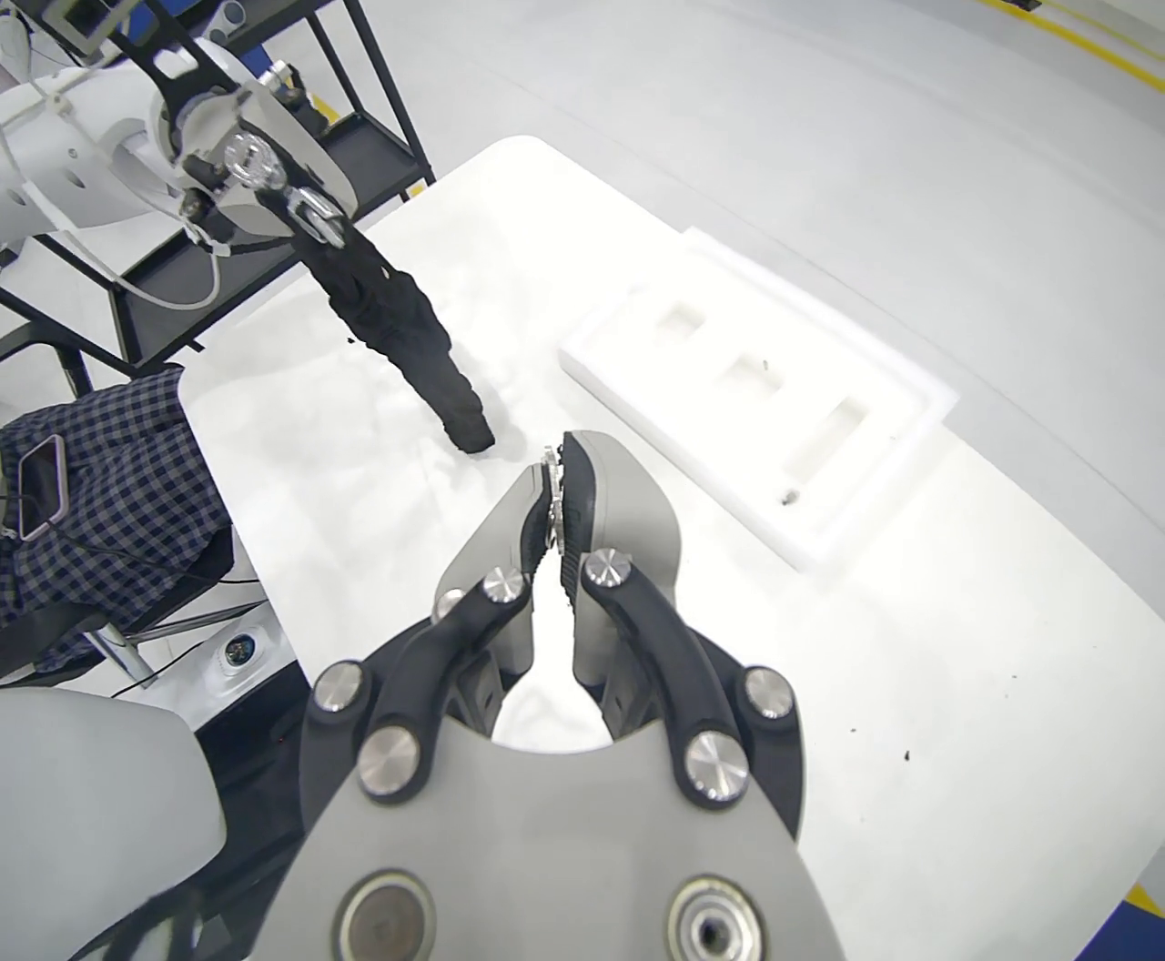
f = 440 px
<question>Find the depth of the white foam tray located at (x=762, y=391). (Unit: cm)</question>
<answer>Somewhere near 40 cm.</answer>
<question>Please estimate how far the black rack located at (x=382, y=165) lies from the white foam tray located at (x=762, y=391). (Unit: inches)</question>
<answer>That's roughly 40 in.</answer>
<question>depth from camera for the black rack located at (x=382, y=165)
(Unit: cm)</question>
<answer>96 cm or so.</answer>
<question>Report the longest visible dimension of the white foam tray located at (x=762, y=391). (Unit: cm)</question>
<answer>Around 30 cm long.</answer>
